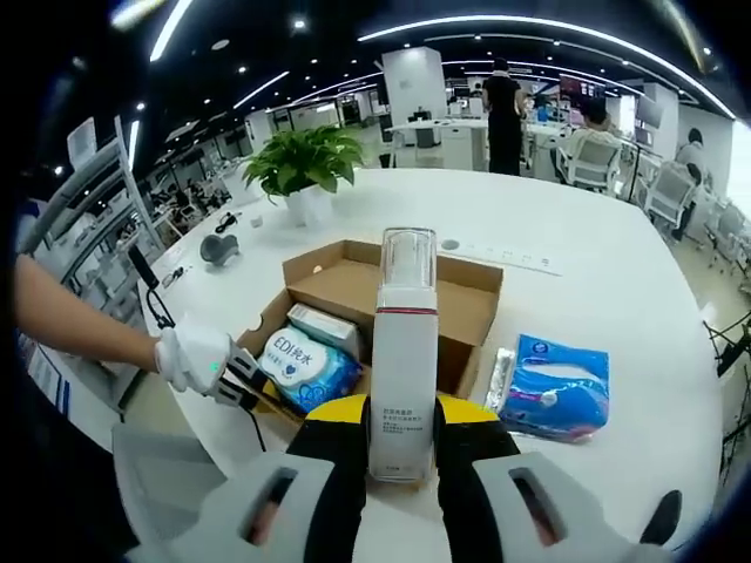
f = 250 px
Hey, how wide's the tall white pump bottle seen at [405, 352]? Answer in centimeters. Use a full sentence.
The tall white pump bottle seen at [405, 352] is roughly 2.7 centimeters across.
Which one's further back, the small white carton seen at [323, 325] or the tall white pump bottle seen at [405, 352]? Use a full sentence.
Of the small white carton seen at [323, 325] and the tall white pump bottle seen at [405, 352], the camera is farther from the small white carton.
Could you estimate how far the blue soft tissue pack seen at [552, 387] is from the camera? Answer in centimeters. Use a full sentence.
The camera sees the blue soft tissue pack seen at [552, 387] at a depth of 20.2 centimeters.
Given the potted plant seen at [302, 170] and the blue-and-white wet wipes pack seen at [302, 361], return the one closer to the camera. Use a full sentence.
Checking the potted plant seen at [302, 170] against the blue-and-white wet wipes pack seen at [302, 361], the one with less depth is the blue-and-white wet wipes pack.
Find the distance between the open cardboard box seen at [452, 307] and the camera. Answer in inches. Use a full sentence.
The open cardboard box seen at [452, 307] is at a depth of 12.2 inches.
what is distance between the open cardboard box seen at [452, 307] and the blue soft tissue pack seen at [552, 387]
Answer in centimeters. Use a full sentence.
Measured in 3D, the distance from the open cardboard box seen at [452, 307] to the blue soft tissue pack seen at [552, 387] is 15.9 centimeters.
